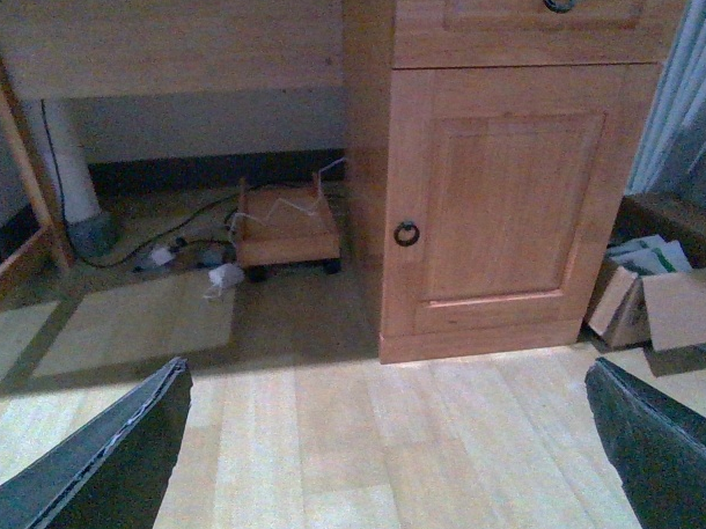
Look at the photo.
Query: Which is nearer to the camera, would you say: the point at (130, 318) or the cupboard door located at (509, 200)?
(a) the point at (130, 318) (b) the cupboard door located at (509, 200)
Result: b
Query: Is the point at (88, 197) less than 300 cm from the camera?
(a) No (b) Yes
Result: b
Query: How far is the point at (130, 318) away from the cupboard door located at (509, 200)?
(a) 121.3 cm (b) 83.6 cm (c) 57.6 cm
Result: b
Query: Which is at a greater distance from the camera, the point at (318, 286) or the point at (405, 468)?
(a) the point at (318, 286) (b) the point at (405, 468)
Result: a
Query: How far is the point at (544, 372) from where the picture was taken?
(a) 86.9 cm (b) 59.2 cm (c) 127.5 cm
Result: a
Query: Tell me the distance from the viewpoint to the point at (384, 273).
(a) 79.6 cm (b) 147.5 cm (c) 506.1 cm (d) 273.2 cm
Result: a
